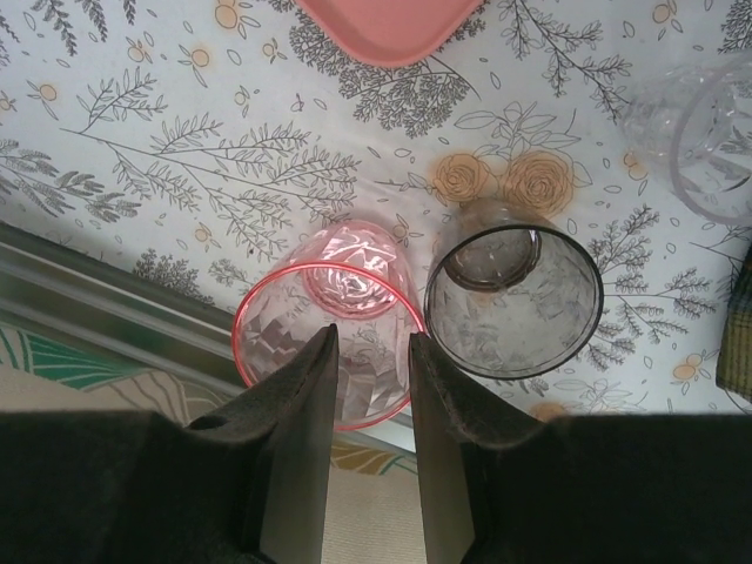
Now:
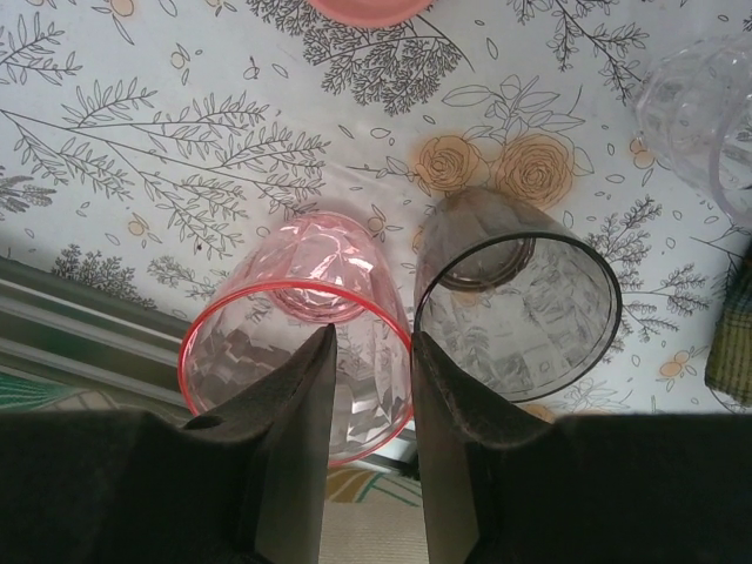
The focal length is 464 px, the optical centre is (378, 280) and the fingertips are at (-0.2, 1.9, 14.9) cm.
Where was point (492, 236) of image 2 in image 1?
[497, 238]
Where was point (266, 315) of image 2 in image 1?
[304, 311]
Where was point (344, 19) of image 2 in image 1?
[372, 61]
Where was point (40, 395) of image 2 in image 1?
[121, 370]
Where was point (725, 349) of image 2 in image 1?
[731, 348]
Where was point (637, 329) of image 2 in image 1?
[646, 331]
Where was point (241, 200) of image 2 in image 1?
[287, 211]
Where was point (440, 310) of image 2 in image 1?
[455, 308]
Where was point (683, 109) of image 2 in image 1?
[667, 126]
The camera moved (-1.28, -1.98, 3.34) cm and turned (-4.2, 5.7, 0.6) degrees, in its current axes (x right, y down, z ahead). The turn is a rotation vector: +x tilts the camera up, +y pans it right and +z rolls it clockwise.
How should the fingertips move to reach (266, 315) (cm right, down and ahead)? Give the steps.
In image 1: (304, 311)
Lens distortion: small
Without the rotation = (304, 311) rotated by (4.2, -5.7, -0.6) degrees = (256, 278)
Disparity in y = 278 - 315 = -37 px
Pixels from centre = 278 - 280 = -2 px
Depth = (focal length * move down - pixels from centre * move ahead) / disparity = (464 * (-1.98) - (-2) * 3.34) / (-37) = (-918.72 - (-6.68)) / (-37) = -912.04 / (-37) = 24.6 cm
Right of the camera = (x - centre x) * depth / focal length = (266 - 378) * 24.6 / 464 = -5.9 cm
Down from the camera = (y - centre y) * depth / focal length = (315 - 280) * 24.6 / 464 = 1.9 cm
Offset = (right, down, depth) - fingertips = (-5.9, 1.9, 24.6) - (-0.2, 1.9, 14.9) = (-5.7, 0.0, 9.7) cm
Between the fingers? no
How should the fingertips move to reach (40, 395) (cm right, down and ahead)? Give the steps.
In image 1: (121, 370)
Lens distortion: small
Without the rotation = (121, 370) rotated by (4.2, -5.7, -0.6) degrees = (61, 343)
Disparity in y = 343 - 395 = -52 px
Pixels from centre = 343 - 280 = 63 px
Depth = (focal length * move down - pixels from centre * move ahead) / disparity = (464 * (-1.98) - 63 * 3.34) / (-52) = (-918.72 - 210.42) / (-52) = -1129.14 / (-52) = 21.7 cm
Right of the camera ≈ -16.0 cm
Down from the camera ≈ 5.5 cm
Offset = (right, down, depth) - fingertips = (-16.0, 5.5, 21.7) - (-0.2, 1.9, 14.9) = (-15.8, 3.6, 6.8) cm
Between the fingers? no
